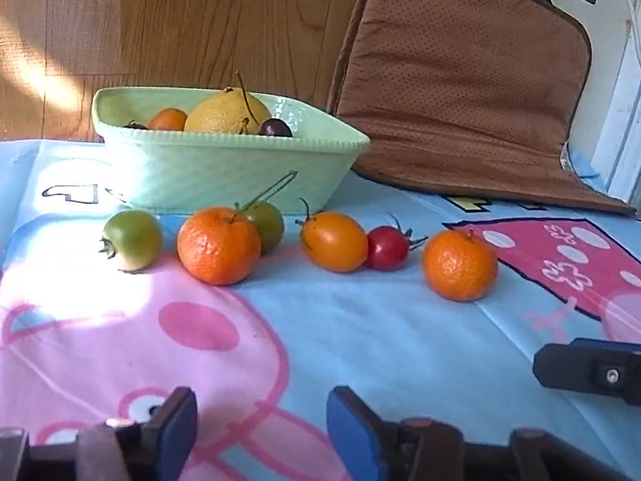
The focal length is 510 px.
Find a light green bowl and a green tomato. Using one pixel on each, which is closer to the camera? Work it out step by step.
Light green bowl: pixel (230, 164), depth ≈ 28.9 cm
Green tomato: pixel (134, 240), depth ≈ 23.3 cm
Compare the depths: 23.3 < 28.9
Closer: green tomato
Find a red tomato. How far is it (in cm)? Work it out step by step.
Position in the image: (387, 247)
Edge pixels: (387, 270), (389, 226)
Span in pixels = √((389 − 387)² + (270 − 226)²) = 44 px
True span ≈ 2.4 cm
Distance = focal length × true span ÷ span in pixels = 510 × 2.4 ÷ 44 = 27.8 cm
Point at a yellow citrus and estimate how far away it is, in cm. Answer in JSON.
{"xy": [228, 113], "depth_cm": 35.1}
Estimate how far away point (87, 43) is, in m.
0.415
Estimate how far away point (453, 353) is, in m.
0.226
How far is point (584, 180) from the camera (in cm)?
65.1
